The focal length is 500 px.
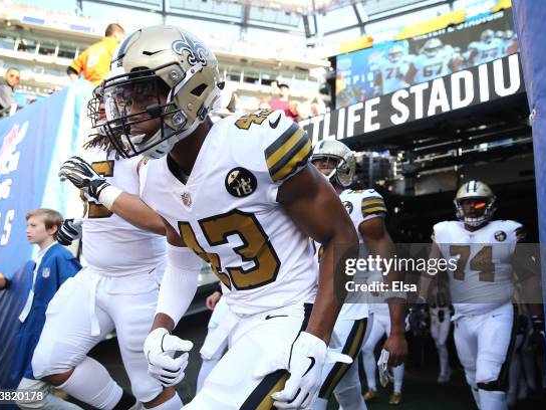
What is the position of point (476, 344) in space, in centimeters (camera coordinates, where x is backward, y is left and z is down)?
(-382, -157, 107)

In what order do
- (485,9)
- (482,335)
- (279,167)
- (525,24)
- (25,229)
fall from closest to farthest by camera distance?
(279,167), (525,24), (482,335), (25,229), (485,9)

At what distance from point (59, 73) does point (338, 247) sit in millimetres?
39661

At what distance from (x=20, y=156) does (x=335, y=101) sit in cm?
850

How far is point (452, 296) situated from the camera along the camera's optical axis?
13.5ft

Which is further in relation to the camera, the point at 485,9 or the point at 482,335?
the point at 485,9

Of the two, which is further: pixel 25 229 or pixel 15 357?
pixel 25 229

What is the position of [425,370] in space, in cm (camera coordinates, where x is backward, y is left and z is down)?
(-781, -239, 260)

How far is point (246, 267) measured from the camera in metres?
1.71

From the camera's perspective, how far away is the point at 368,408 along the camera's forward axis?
505 cm

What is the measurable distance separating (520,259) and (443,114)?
5.33ft

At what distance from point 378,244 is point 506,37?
10408 mm

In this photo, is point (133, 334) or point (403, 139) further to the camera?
point (403, 139)

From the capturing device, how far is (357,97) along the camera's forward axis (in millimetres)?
13040

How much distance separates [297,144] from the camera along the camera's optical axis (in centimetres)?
158

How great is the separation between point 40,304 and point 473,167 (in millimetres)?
7241

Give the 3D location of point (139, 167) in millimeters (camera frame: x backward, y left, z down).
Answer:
(-2186, 586, -165)

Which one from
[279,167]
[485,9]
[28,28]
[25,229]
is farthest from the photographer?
[28,28]

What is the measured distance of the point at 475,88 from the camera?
455cm

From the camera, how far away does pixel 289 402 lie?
139 centimetres

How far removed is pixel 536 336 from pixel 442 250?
102 centimetres

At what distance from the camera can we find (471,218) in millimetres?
4190

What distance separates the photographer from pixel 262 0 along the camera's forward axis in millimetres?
33039
